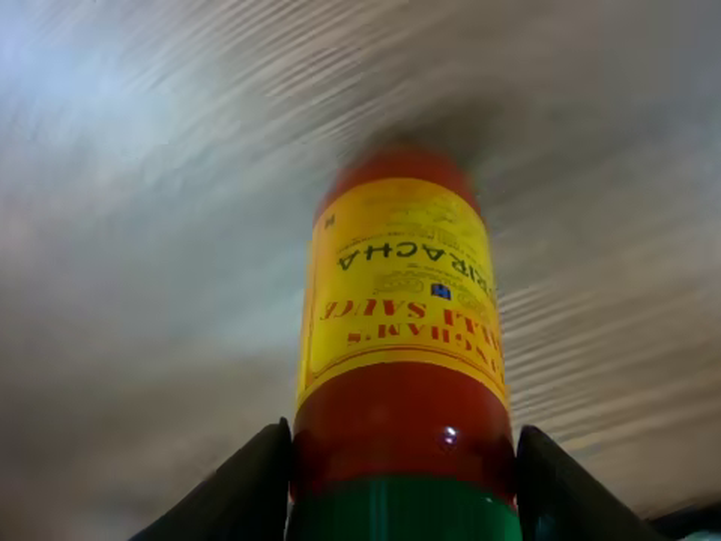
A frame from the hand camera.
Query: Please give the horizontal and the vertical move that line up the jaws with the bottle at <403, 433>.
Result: Right by 0.000 m and up by 0.009 m.
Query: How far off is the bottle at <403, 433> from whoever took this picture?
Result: About 0.086 m.
